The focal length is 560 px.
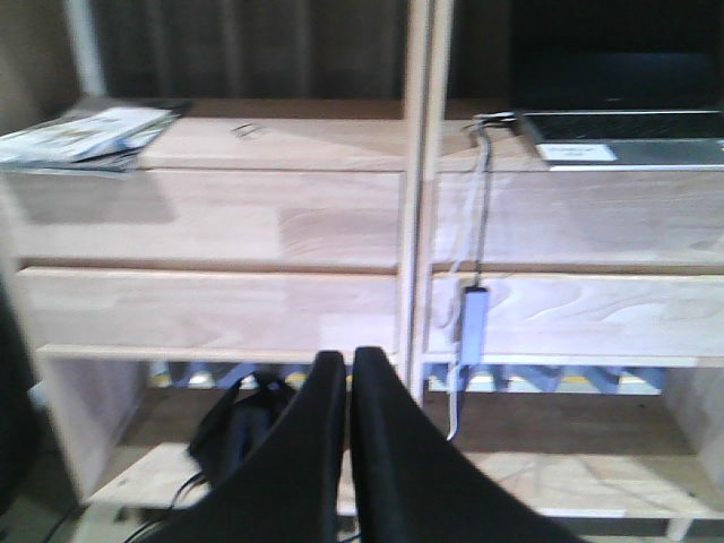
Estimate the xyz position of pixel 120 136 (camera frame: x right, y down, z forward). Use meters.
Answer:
(-0.305, -0.149, 0.747)

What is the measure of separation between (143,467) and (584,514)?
829 mm

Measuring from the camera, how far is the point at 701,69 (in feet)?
2.733

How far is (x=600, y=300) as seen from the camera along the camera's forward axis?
78.4cm

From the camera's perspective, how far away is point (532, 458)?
111.4 cm

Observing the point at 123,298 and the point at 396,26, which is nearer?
the point at 123,298

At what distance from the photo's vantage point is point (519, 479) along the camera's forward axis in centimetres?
106.9

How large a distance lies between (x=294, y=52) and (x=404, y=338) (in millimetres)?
552

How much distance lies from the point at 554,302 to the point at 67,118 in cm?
75.6

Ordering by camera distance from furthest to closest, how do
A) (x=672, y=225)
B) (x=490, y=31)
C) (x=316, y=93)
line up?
(x=316, y=93) → (x=490, y=31) → (x=672, y=225)

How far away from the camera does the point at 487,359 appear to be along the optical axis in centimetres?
83.0

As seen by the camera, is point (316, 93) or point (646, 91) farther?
point (316, 93)

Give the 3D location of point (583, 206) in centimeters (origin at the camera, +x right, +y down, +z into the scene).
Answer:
(29.9, -5.4, 72.3)

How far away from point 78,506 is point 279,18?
1.037 m

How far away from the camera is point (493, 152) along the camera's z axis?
2.390 ft

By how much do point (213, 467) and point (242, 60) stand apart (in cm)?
74.9

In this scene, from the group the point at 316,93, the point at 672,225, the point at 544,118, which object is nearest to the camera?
the point at 672,225

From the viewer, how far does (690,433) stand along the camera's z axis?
3.710ft

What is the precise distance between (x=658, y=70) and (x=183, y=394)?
1120 mm

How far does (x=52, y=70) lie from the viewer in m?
0.891

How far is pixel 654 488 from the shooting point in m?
1.045

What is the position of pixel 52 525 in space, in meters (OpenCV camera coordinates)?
(-0.587, 0.547, 1.112)

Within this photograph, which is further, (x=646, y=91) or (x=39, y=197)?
(x=646, y=91)
